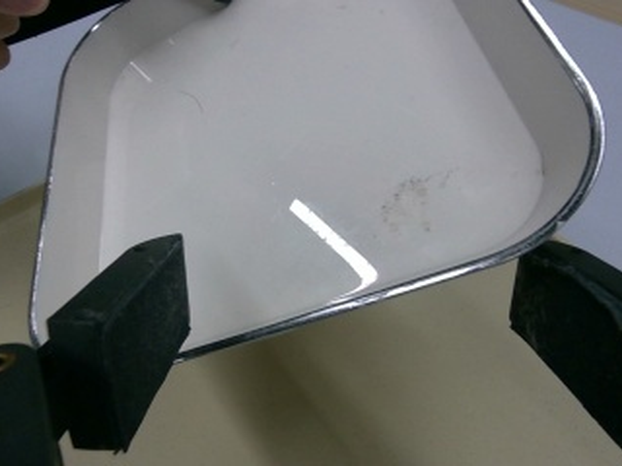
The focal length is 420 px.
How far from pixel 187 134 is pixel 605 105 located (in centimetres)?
26.8

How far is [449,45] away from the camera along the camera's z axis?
159 millimetres

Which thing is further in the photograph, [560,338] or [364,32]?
[364,32]

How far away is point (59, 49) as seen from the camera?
379mm

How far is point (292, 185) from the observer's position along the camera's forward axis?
0.521ft

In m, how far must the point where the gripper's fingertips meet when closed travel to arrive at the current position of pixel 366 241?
0.02

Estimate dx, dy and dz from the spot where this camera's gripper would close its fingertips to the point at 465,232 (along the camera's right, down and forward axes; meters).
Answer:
(0.032, -0.007, 0.001)

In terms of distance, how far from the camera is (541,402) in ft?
0.56

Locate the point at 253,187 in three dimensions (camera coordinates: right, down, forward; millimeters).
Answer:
(-22, -18, 164)

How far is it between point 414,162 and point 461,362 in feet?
0.31

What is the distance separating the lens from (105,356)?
0.208 feet

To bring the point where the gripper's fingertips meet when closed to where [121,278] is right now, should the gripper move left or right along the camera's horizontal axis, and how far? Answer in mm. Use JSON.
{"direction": "left", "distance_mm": 43}

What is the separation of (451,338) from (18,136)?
32.4 cm

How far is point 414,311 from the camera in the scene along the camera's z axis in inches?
7.80

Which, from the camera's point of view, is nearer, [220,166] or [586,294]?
[586,294]

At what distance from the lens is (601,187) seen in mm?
235

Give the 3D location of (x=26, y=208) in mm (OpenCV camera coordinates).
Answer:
(-173, -15, 256)

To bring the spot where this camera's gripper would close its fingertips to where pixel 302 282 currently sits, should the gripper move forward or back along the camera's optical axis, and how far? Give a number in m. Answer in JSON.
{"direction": "forward", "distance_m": 0.019}

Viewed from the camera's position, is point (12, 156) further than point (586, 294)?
Yes

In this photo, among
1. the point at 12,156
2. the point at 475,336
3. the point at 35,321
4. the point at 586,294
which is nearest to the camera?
the point at 586,294

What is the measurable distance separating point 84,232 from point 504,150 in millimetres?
147

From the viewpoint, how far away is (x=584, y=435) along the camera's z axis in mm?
161

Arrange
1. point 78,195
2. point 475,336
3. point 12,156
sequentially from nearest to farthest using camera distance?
point 78,195 → point 475,336 → point 12,156

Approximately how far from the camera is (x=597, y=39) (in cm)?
32.0

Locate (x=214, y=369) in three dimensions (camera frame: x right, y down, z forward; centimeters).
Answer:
(-4.3, 6.1, 18.9)

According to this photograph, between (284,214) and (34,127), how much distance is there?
26.3cm
